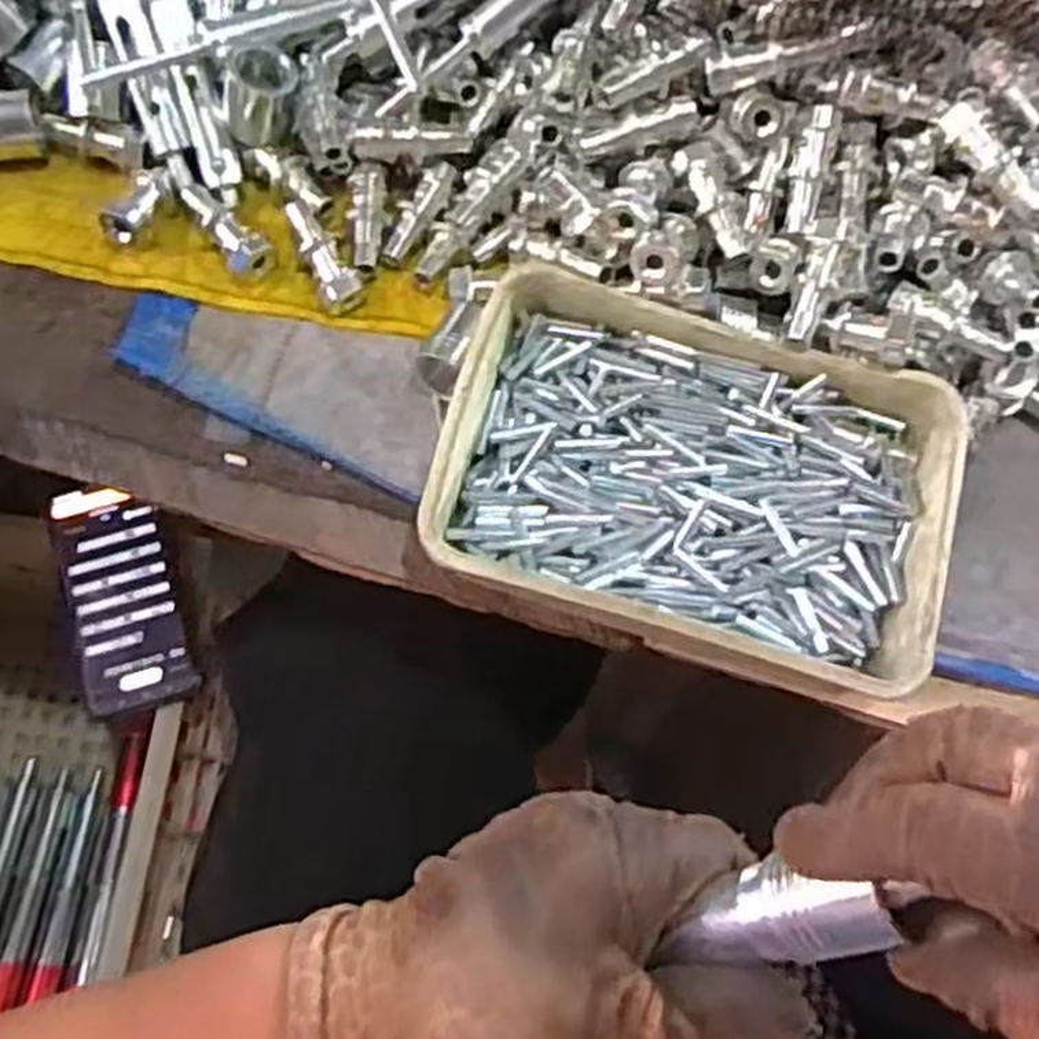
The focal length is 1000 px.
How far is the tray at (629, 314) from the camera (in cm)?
40.9
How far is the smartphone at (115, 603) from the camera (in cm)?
66.9
